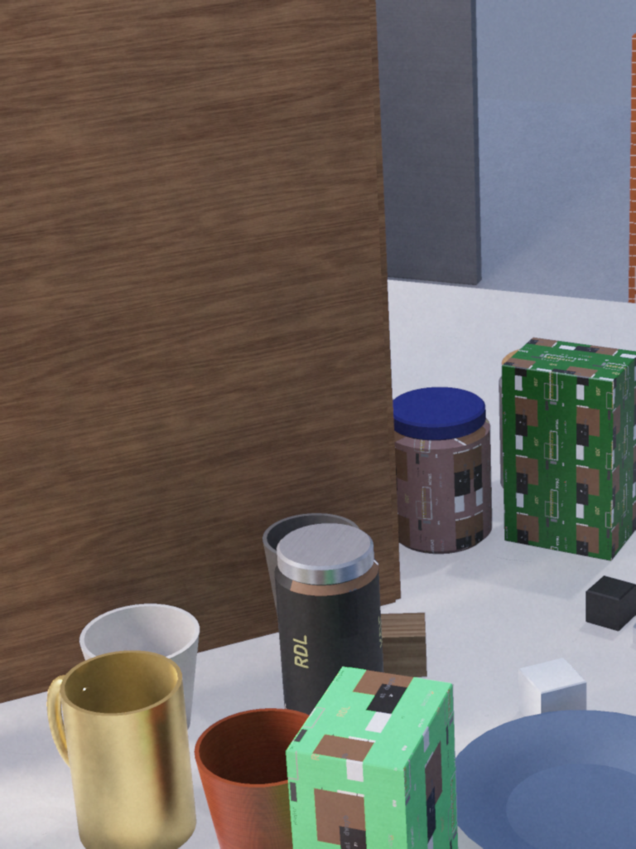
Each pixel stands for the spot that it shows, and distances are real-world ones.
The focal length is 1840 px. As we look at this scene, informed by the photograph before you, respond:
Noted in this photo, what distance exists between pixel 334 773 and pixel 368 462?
1.446ft

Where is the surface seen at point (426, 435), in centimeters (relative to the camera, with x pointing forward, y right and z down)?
(149.6, 8.9, 0.9)

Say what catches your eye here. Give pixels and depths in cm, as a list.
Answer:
- cube (610,603): 140.4 cm
- jar (325,609): 124.7 cm

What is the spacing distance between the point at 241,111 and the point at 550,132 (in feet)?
14.391

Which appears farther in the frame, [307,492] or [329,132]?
[307,492]

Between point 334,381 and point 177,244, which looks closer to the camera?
point 177,244

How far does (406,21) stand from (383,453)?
289.5 centimetres

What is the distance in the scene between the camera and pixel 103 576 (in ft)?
4.466

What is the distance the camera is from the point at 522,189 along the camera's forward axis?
197.82 inches

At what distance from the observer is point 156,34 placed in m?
1.227

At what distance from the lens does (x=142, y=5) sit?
1.217 meters

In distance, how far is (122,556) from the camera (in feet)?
4.466

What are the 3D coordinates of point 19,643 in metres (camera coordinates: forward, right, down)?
(1.355, -0.220, 0.162)

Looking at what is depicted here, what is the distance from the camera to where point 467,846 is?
1.180 meters

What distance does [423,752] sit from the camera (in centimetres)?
102.0

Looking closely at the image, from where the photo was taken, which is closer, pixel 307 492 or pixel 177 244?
pixel 177 244

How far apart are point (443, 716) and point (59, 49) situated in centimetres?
50.3

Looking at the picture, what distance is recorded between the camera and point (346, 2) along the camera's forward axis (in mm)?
1271
